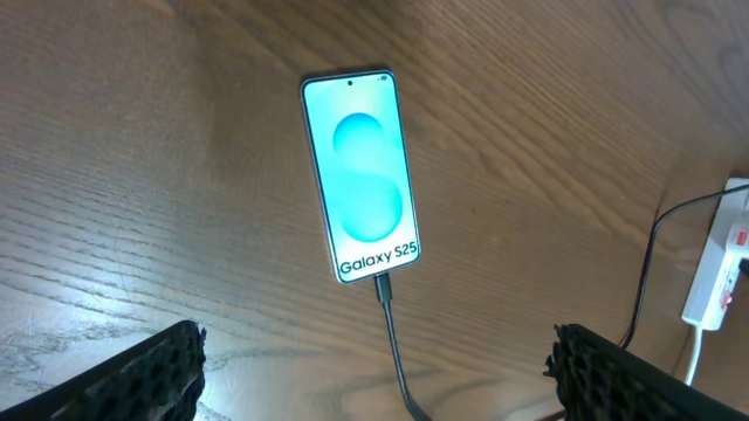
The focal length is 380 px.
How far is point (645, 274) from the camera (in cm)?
45.3
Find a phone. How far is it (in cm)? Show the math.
Position in the image: (352, 111)
Edges: (346, 73), (379, 273)
Size in pixels = √((379 − 346)² + (273 − 73)²) = 203 px
Actual size ≈ 14.5 cm
Distance from the camera = focal length × actual size ÷ size in pixels = 380 × 14.5 ÷ 203 = 27.1 cm
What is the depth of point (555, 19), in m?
0.34
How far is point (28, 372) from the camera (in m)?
0.21
